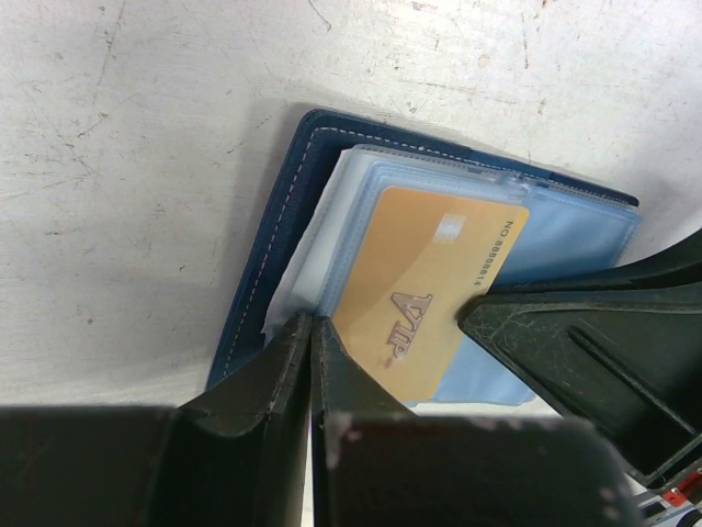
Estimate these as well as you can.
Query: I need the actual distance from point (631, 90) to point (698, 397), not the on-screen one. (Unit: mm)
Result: 107 mm
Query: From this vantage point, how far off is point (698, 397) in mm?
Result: 160 mm
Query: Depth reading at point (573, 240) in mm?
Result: 177 mm
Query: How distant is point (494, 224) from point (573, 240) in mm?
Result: 46 mm
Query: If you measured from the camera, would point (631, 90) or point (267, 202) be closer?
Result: point (267, 202)
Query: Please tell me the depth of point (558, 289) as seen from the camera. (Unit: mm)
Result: 172 mm
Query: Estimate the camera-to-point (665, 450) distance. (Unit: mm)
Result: 160 mm
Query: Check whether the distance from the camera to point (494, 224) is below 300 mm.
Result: yes
